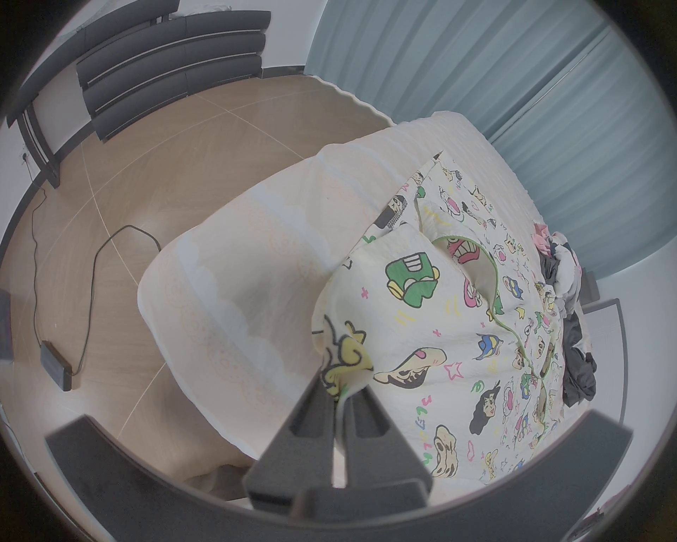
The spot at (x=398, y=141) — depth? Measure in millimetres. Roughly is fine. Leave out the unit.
260
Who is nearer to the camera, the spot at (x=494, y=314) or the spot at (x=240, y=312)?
spot at (x=240, y=312)
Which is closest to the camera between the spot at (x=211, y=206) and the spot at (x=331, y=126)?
spot at (x=211, y=206)
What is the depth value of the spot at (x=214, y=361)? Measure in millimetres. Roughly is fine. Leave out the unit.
91
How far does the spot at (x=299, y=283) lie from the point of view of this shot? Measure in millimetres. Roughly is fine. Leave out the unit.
116
